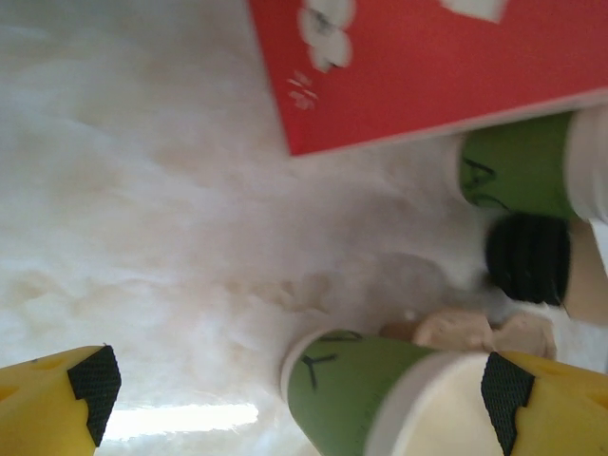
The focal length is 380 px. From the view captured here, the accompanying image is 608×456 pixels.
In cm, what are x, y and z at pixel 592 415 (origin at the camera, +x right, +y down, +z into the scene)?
(5.0, 3.1, 6.2)

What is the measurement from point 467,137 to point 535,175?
6.2 centimetres

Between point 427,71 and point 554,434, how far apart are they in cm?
11.5

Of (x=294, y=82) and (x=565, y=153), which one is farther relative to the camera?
(x=565, y=153)

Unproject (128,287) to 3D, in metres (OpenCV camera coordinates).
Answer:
(-0.083, 0.027, 0.182)

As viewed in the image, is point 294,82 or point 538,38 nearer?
point 538,38

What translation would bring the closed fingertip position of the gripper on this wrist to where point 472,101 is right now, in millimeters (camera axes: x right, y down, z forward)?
(58, -78, 31)

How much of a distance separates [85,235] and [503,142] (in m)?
0.262

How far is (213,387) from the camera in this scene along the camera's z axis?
210 mm

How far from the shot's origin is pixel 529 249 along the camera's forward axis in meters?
0.319

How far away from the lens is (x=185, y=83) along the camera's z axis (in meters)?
0.189

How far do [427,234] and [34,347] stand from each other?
0.876 feet

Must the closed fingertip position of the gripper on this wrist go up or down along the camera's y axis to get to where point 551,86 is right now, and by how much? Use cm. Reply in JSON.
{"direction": "up", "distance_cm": 7.5}

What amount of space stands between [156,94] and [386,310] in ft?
0.697

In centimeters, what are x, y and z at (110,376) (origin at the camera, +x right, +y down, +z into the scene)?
(-4.7, 3.6, 9.2)

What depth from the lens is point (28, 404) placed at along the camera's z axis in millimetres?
66

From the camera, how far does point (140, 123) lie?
0.587 ft

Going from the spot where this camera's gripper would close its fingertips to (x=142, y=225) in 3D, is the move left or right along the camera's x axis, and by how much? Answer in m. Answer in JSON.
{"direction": "left", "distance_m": 0.077}

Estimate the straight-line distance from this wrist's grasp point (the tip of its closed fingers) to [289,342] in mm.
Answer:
148

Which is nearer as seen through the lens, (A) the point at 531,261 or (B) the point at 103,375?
(B) the point at 103,375

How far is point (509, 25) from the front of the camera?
10.9cm

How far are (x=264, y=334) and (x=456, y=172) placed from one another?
0.641ft

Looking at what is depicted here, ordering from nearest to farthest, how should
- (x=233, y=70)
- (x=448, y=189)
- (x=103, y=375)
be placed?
(x=103, y=375) < (x=233, y=70) < (x=448, y=189)

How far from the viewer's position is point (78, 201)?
0.549 feet

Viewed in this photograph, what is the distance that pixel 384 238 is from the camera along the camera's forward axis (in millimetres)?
276

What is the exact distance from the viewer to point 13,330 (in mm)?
158

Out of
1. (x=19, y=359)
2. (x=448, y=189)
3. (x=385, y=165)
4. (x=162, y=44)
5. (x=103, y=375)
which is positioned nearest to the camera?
(x=103, y=375)
